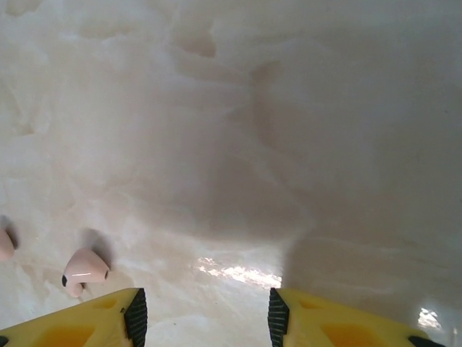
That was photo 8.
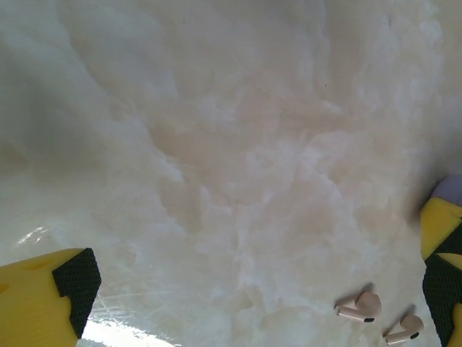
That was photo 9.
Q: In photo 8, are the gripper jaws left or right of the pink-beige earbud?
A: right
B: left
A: A
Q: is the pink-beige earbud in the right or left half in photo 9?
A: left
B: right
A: B
